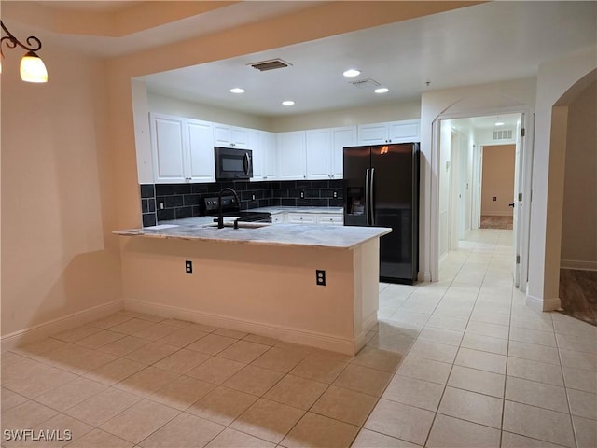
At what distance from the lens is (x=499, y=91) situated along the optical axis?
13.4ft

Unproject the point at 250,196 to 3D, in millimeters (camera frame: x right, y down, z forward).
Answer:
(-811, -465, 6133)

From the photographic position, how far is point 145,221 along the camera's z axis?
3805mm

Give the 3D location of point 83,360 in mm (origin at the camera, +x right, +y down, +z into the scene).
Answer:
(-1672, 1062, 2824)

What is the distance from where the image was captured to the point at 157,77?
359 centimetres

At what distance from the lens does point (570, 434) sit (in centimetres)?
190

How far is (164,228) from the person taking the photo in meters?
3.69

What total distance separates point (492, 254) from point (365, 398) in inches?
201

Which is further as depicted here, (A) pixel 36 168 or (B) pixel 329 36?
(A) pixel 36 168

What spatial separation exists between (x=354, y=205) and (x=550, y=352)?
277 centimetres

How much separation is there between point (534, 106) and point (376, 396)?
354 cm

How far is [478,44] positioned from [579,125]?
3280 mm

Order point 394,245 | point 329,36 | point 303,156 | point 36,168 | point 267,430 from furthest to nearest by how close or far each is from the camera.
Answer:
point 303,156 → point 394,245 → point 36,168 → point 329,36 → point 267,430

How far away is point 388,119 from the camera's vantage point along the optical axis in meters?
5.35

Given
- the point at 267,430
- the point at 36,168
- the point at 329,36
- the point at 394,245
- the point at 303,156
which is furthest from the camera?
the point at 303,156

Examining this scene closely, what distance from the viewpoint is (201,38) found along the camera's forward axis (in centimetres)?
316

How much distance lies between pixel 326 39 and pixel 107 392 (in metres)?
2.90

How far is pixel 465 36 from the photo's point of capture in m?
2.76

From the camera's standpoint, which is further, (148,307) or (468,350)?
(148,307)

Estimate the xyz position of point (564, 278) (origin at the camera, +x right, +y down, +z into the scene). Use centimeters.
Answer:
(352, 72, 480)

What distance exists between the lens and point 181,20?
2801mm

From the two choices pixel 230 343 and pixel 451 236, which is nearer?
pixel 230 343

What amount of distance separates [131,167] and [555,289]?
4.46 meters
